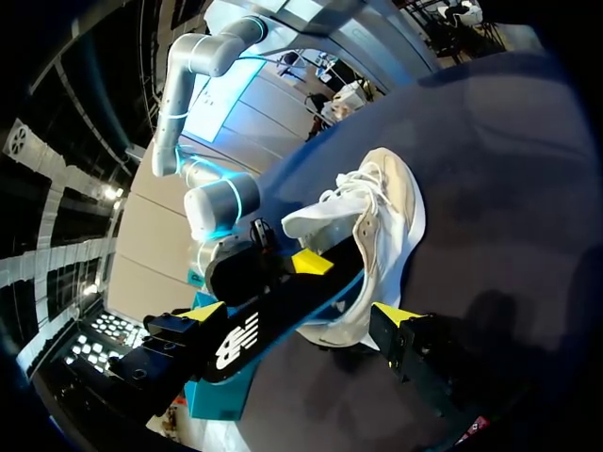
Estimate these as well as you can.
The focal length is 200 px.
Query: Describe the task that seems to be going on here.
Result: Robot arms seem to be putting an insole into a shoe.
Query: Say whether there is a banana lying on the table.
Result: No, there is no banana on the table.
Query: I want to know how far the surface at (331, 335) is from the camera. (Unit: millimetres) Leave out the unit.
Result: 177
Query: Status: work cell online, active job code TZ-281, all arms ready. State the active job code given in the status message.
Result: The active job code is TZ-281.
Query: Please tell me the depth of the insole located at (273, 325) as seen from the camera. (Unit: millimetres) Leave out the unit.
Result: 123
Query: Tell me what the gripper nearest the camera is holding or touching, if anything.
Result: It is holding a black insole with a white logo on it.
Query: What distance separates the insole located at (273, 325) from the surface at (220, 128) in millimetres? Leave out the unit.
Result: 2044
